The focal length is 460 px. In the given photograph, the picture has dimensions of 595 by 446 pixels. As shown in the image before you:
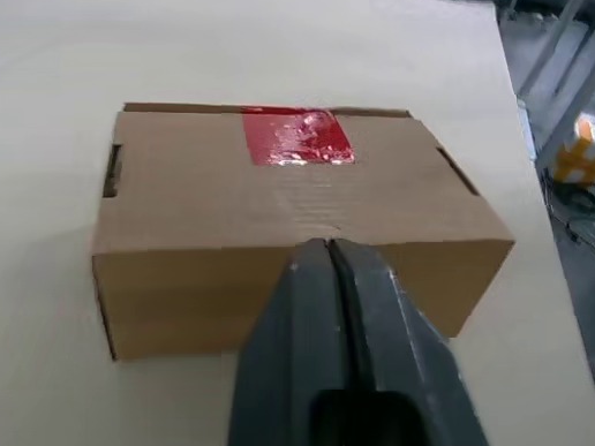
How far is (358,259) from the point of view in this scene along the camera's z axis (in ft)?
0.253

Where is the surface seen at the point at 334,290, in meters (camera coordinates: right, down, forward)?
(0.006, 0.011, 0.071)

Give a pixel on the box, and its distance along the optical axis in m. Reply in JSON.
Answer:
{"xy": [295, 213], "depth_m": 0.136}

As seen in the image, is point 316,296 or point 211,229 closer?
point 316,296

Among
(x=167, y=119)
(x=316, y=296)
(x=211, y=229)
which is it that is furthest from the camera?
(x=167, y=119)

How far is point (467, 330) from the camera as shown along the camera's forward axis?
0.188 meters

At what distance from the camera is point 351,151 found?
0.174 metres

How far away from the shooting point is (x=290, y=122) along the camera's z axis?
18.6 cm

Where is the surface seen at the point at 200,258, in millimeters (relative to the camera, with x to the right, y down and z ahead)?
(-26, 10, 122)

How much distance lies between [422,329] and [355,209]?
0.257 ft

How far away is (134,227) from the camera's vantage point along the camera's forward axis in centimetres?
12.3

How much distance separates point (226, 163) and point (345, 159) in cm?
4.4

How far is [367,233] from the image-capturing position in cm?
13.2

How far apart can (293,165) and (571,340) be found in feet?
0.473

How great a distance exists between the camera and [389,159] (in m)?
0.173

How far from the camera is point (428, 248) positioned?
0.452 ft

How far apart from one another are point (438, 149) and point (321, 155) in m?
0.054

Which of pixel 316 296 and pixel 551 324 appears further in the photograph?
pixel 551 324
